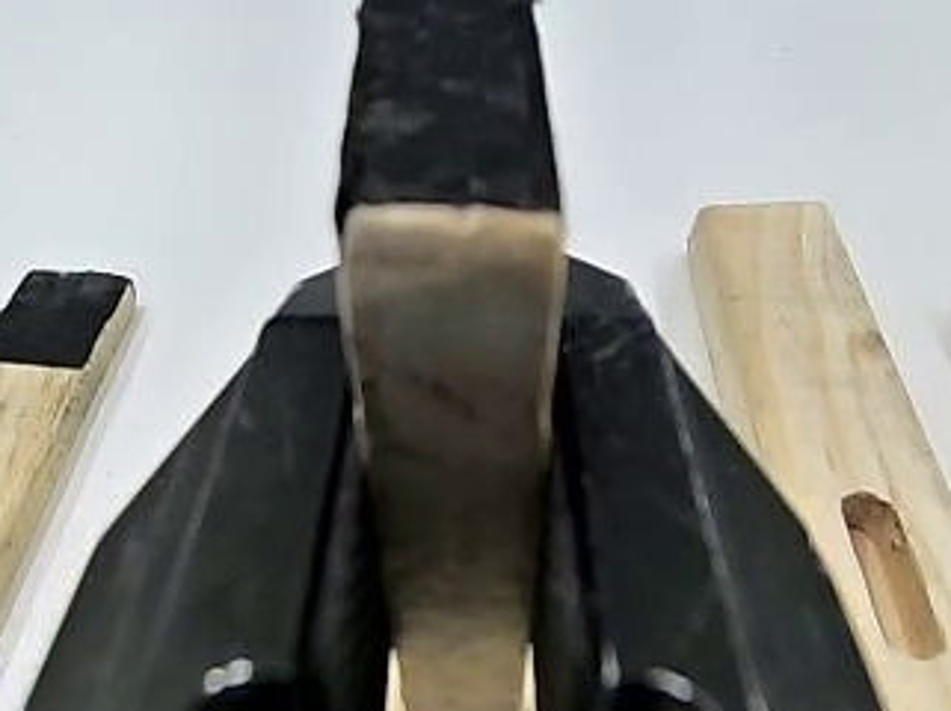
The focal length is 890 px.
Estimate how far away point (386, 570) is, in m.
0.068
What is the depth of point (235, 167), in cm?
23.7
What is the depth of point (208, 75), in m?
0.268
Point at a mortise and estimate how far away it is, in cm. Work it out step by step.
Position in the image: (896, 588)
Edge pixels: (863, 493), (920, 655)
Span in pixels = sqrt((920 - 863)^2 + (655 - 493)^2) = 172 px
Actual span ≈ 2.7 cm
Distance from the camera = focal length * actual span / span in pixels = 890 * 2.7 / 172 = 14.0 cm
